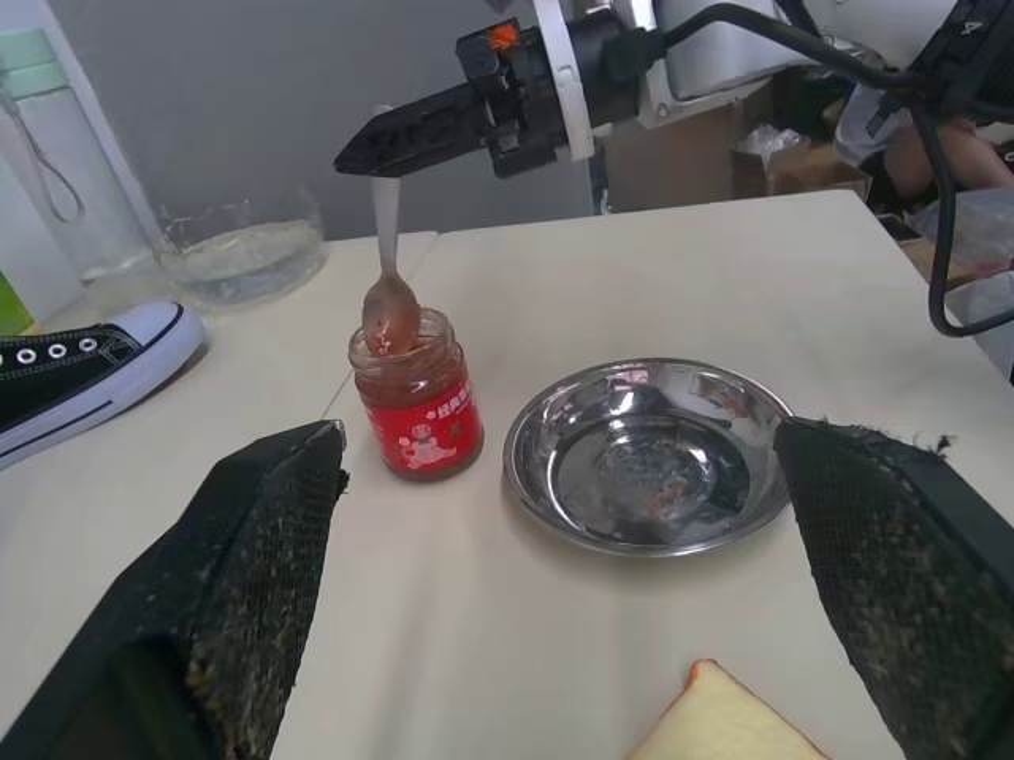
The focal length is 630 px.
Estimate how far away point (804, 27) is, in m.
0.240
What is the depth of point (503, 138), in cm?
26.3
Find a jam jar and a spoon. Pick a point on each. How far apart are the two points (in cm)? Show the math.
Jam jar: pixel (417, 396), depth ≈ 30.2 cm
Spoon: pixel (392, 315), depth ≈ 30.0 cm
Offset in the image plane ≈ 4.0 cm
Depth offset = 30.2 - 30.0 = 0.2 cm
Distance = √(offset in the image plane² + depth offset²) = √(4.0² + 0.2²) = 4.0 cm
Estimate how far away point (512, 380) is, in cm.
40.0
